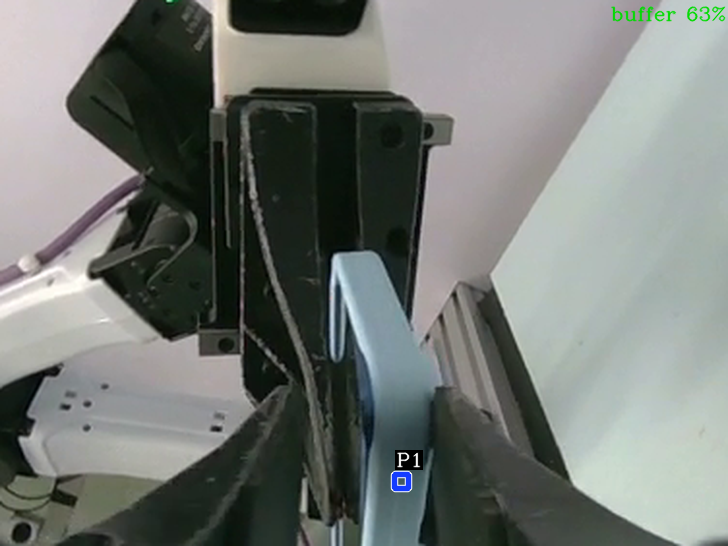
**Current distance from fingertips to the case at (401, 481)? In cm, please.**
1.7 cm.

